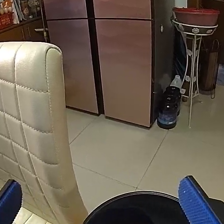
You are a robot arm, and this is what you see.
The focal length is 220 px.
1. distance from camera to the spot at x=174, y=47?
1.76 m
2. For this photo, is the copper fridge at x=100, y=3 or the spot at x=188, y=132 closer to the camera?
the copper fridge at x=100, y=3
3. So how far is the copper fridge at x=100, y=3 from the black round trash bin at x=100, y=220?
1.24 m
4. i need the depth for the black round trash bin at x=100, y=220
0.36 m
5. How far back from the lens is the cream quilted chair at x=15, y=120?
0.35 m
6. Which lies at the greater depth: the spot at x=175, y=81 or the spot at x=46, y=206?
the spot at x=175, y=81
